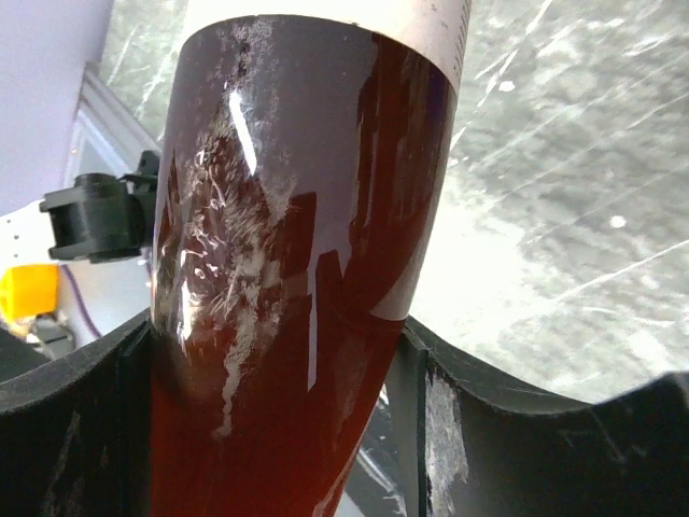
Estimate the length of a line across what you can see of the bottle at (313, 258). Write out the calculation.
Physical span ≈ 6.4 cm
Edges: (154, 236), (419, 274)
Apparent span = √((419 - 154)² + (274 - 236)²) = 268 px
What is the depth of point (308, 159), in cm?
9.3
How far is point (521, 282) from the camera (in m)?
0.324
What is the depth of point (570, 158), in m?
0.295
